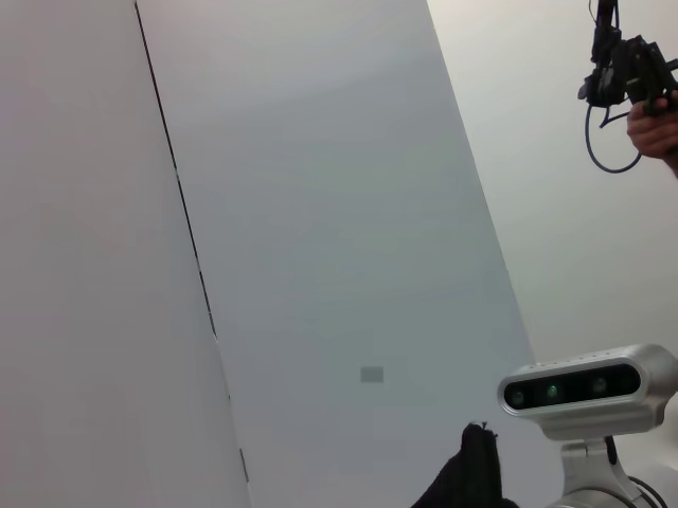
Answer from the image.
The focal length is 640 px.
The z-distance from the camera to the spot at pixel (282, 24) is 92 centimetres.
Looking at the spot at pixel (25, 339) and the spot at pixel (403, 321), what sits nearer the lens is the spot at pixel (25, 339).
The direct distance between the spot at pixel (503, 229) and the spot at pixel (34, 423) works out to 97 centimetres.
The camera is separated from the spot at pixel (34, 423) by 56 centimetres.
Of the two, the spot at pixel (503, 229) and the spot at pixel (250, 84), the farther is the spot at pixel (503, 229).
The distance between the lens and the spot at pixel (203, 279) is 92 centimetres.
